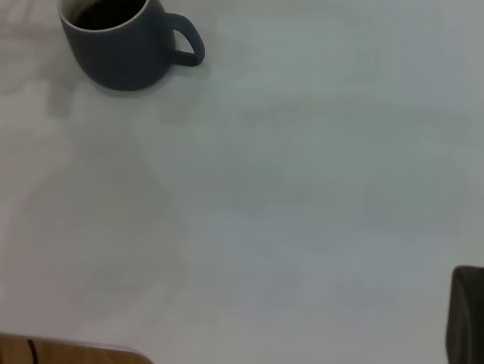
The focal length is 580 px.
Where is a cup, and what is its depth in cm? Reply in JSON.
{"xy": [129, 55], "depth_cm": 53.7}
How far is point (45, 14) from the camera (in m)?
0.641
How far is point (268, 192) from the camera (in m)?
0.530
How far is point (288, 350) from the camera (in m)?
0.461
